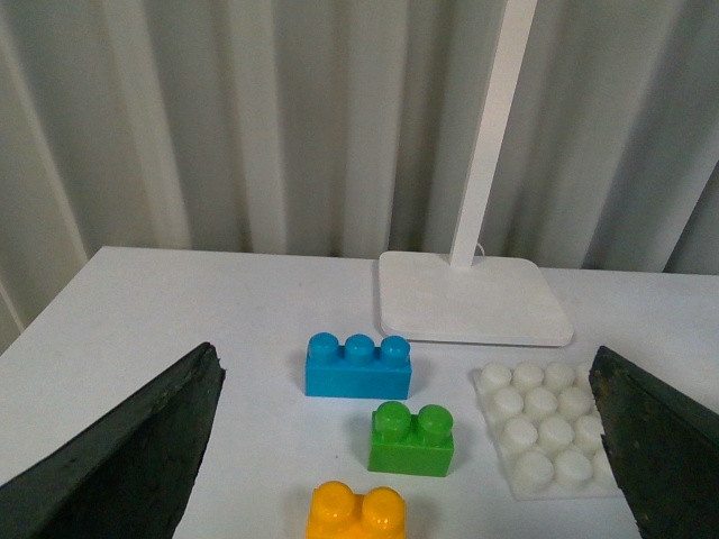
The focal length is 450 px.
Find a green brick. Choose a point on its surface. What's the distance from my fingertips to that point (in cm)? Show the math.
Where the fingertips would meet: at (404, 357), depth ≈ 10.2 cm
Green brick: at (410, 444), depth ≈ 34.4 cm
Ahead = object depth − fingertip depth = 34.4 − 10.2 = 24.2 cm
Right of the fingertips ≈ 3.0 cm
Down from the fingertips ≈ 11.0 cm
Straight-line distance = √(ahead² + right² + down²) = √(24.2² + 3.0² + 11.0²) = 26.8 cm
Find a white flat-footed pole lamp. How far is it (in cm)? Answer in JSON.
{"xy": [461, 297], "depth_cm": 55.4}
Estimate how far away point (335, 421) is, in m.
0.404
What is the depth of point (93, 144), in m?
0.626
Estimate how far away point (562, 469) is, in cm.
34.7
